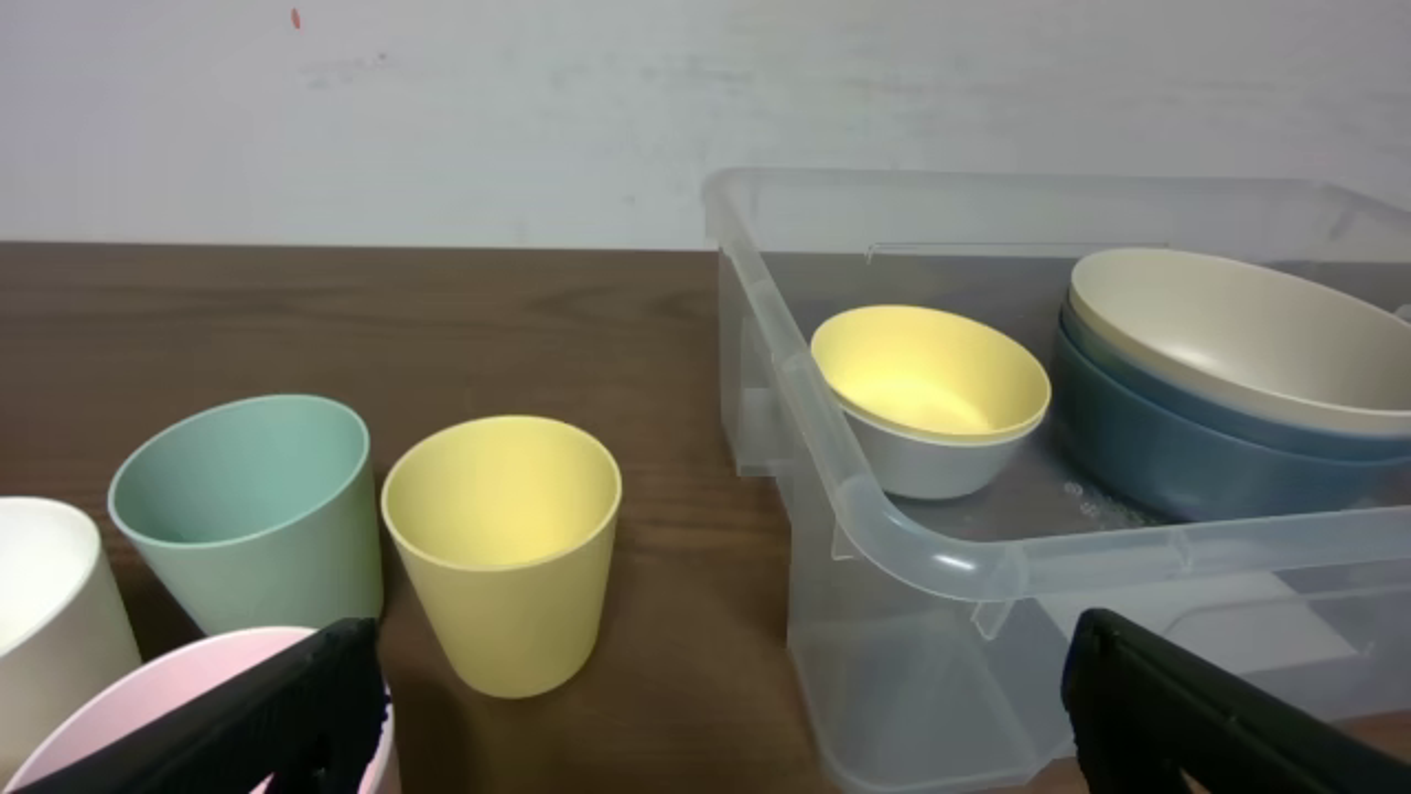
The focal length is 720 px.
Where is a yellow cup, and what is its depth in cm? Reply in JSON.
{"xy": [501, 495], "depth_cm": 27.4}
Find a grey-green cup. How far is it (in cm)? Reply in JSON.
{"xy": [243, 503], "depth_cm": 27.1}
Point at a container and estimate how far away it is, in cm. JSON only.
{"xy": [942, 587], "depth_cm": 15.3}
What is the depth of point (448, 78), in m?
0.51
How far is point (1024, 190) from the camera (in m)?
0.39
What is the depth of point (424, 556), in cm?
20.7
